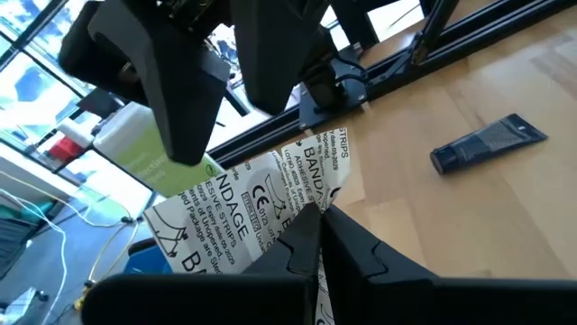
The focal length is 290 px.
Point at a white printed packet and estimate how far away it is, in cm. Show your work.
Position in the image: (217, 225)
Edges: (165, 255), (349, 163)
Size in the image = sqrt((349 - 165)^2 + (255 - 163)^2) = 206 px
Actual size: about 7.1 cm
Depth = focal length * actual size / size in the image = 290 * 7.1 / 206 = 10.0 cm
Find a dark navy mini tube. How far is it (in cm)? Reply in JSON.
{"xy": [509, 134], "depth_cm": 30.2}
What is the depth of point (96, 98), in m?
2.23
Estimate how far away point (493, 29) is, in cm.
40.4
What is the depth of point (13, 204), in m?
3.69
